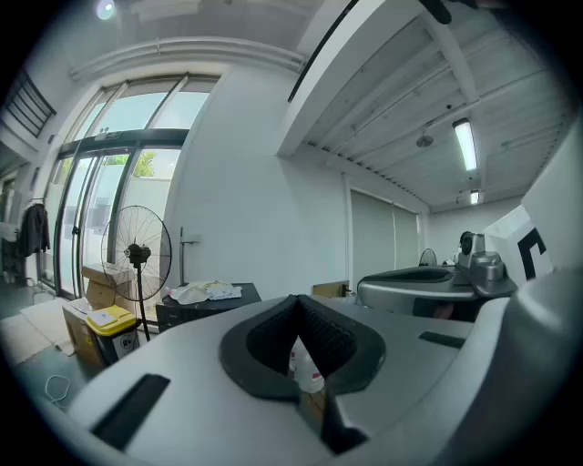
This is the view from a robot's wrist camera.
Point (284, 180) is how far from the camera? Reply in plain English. Close to 1.6 m.
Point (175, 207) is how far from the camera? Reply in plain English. Close to 1.1 m.
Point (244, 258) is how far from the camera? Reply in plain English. Close to 1.4 m.
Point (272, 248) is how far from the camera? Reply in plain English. Close to 1.5 m.
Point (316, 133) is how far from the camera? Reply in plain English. Close to 1.6 m.
